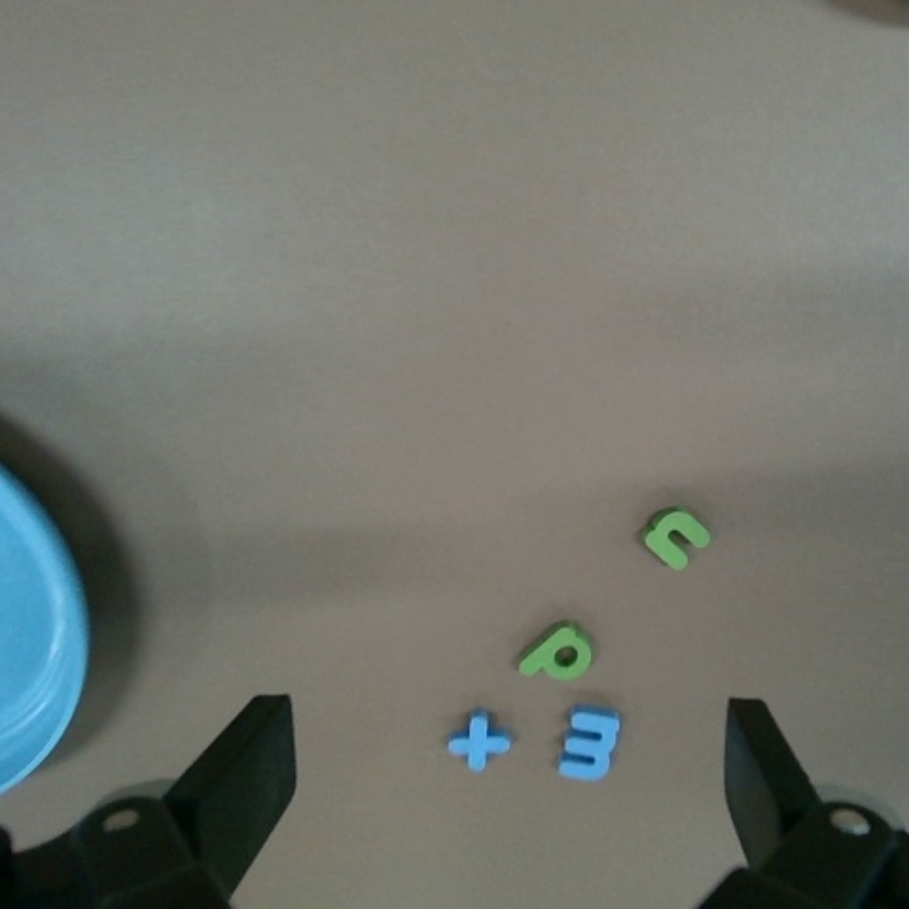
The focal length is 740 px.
Prompt: Sideways move to line up with the blue plate near 16,633, please.
Response: left by 23.7 cm

Prompt: Forward gap along the approach axis between gripper tips and the blue plate near 16,633?
Response: around 16.7 cm

